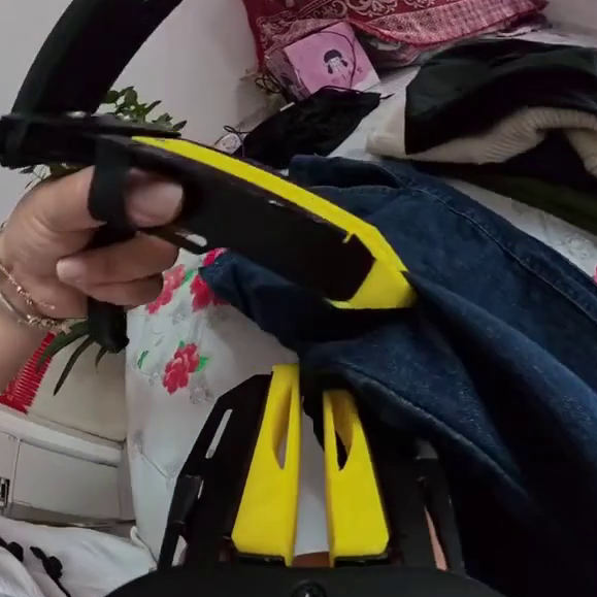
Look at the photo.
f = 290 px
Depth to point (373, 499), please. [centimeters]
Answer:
5.7 cm
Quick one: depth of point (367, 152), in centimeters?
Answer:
44.2 cm
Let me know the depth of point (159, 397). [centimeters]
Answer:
36.1 cm
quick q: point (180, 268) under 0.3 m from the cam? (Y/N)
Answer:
N
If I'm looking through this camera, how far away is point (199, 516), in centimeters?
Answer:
5.4 cm
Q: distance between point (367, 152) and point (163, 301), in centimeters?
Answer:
43.9 cm
